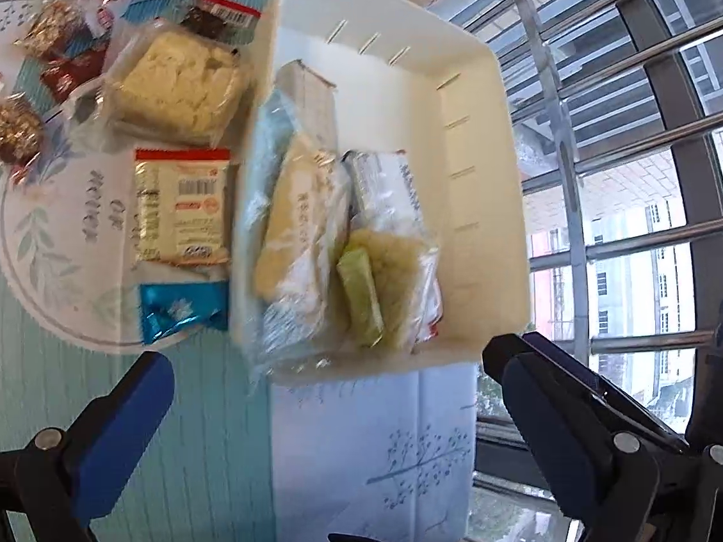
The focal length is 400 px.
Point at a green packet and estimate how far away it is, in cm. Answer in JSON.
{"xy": [363, 298], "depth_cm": 24.3}
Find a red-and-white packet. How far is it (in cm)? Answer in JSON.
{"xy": [182, 206], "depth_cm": 25.9}
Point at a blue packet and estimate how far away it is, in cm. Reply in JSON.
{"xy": [182, 311], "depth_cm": 23.4}
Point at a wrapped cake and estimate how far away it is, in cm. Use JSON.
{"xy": [176, 87], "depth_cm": 22.5}
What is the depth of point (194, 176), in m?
0.263
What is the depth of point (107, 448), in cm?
6.9
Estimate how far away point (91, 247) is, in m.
0.241
